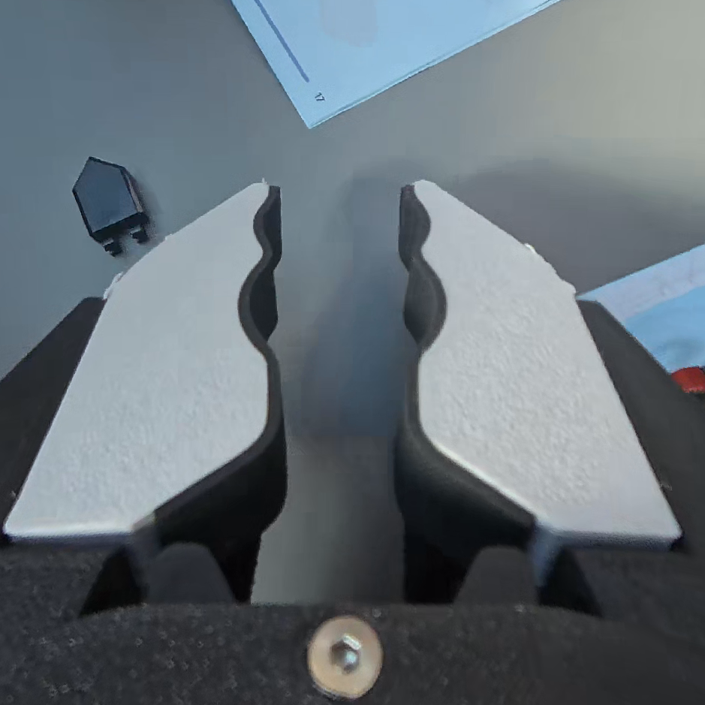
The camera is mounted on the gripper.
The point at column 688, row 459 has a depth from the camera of 7 cm.
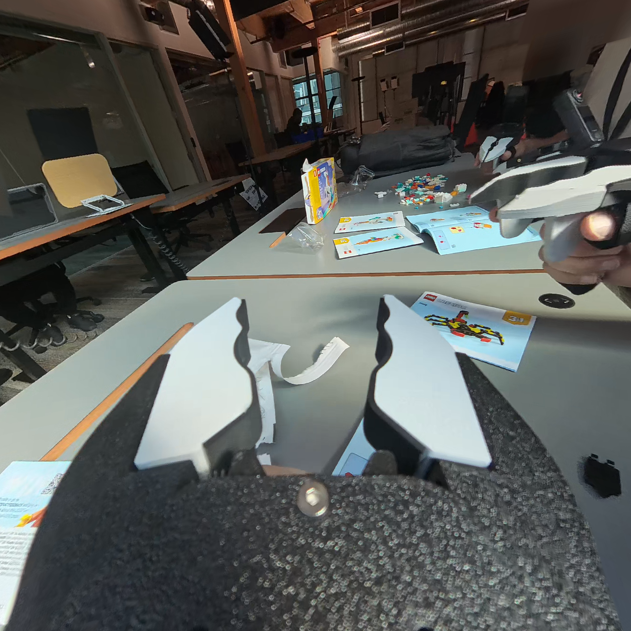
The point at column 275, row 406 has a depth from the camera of 28 cm.
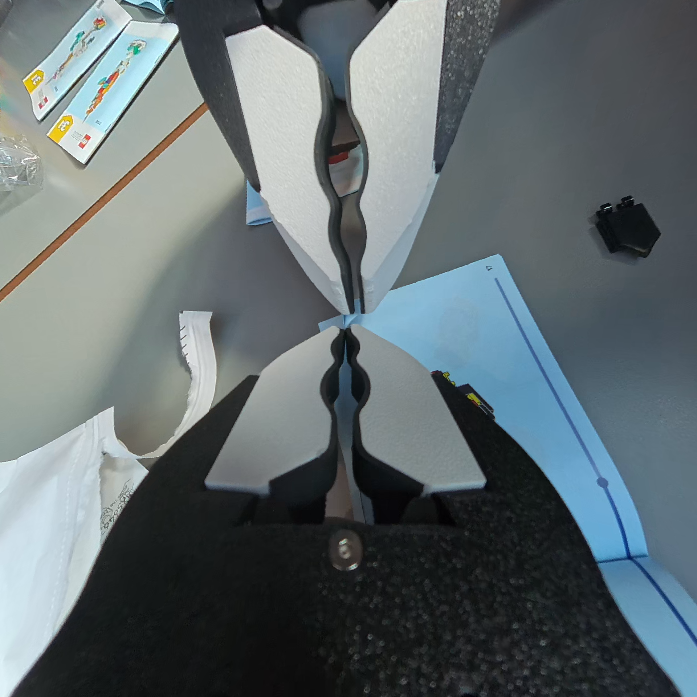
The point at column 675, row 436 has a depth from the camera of 11 cm.
